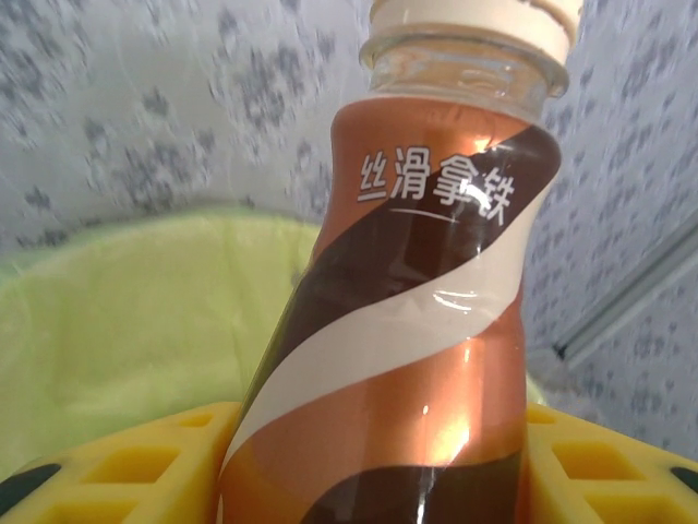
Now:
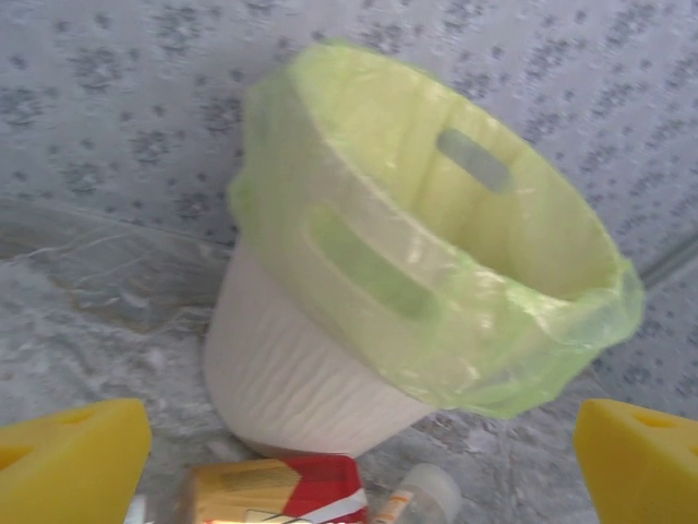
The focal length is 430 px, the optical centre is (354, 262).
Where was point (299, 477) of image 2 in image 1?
out of view
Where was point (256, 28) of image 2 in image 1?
out of view
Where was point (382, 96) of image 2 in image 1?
[154, 296]
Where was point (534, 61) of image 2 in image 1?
hidden
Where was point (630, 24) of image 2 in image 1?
hidden
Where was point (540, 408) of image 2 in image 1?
hidden
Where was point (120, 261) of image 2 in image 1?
out of view
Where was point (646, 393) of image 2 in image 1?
[660, 422]
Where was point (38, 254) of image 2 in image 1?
out of view
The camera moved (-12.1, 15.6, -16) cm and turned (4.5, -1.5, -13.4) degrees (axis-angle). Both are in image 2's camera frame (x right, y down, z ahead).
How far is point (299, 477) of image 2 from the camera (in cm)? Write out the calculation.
Same point in image 1: out of view, so can't triangulate
Depth by eye: about 33.3 cm
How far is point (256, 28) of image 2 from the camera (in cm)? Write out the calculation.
Same point in image 1: out of view, so can't triangulate
Depth by eye: about 38.7 cm
